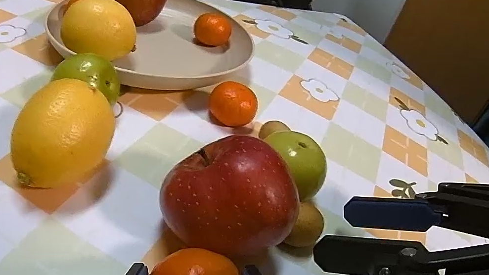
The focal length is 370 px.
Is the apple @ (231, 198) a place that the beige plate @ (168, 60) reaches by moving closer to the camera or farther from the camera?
closer
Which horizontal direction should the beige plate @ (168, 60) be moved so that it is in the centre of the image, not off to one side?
right
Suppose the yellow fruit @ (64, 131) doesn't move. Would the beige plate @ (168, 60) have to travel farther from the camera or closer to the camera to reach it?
closer
